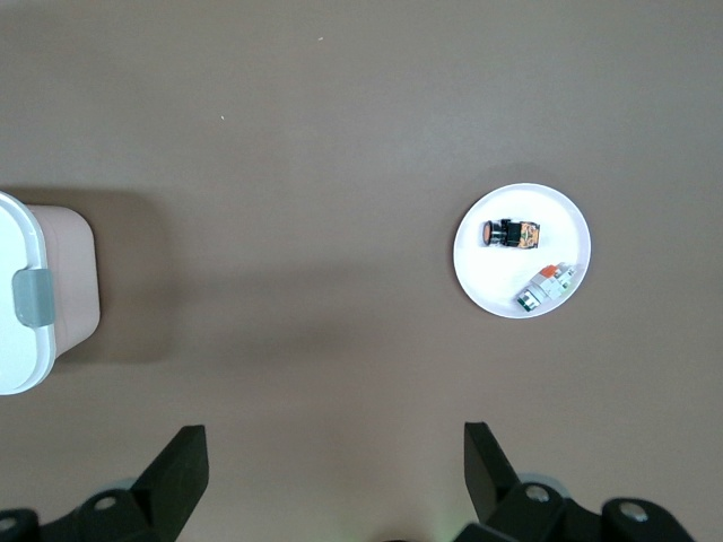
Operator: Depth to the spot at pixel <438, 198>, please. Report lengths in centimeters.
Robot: about 60.2 cm
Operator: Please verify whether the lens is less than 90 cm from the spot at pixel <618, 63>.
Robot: yes
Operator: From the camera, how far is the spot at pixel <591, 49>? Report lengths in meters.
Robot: about 0.562 m
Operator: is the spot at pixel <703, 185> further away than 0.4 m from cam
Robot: yes
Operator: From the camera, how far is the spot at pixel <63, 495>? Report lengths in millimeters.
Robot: about 701 mm
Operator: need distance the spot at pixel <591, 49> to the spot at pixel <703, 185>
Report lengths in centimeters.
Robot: about 23.9 cm
